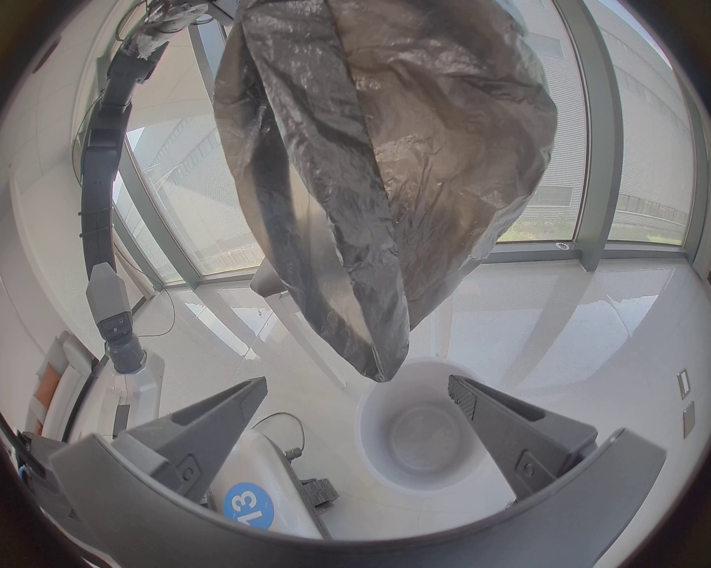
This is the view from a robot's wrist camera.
I need the depth offset of the spot at pixel (251, 347) relative to the spot at pixel (395, 396), please.
(A) 656 millimeters
(B) 420 millimeters
B
What's the spatial distance between the spot at pixel (282, 358) and the spot at pixel (302, 377)?
(A) 76 millimeters
(B) 141 millimeters
B
What is the distance between the camera and the spot at pixel (208, 174)?
(A) 7865 millimeters
(B) 3786 millimeters
(C) 877 millimeters
(D) 1822 millimeters
C
I'd like the distance from the camera to the spot at pixel (302, 377).
(A) 432 millimeters
(B) 618 millimeters
B
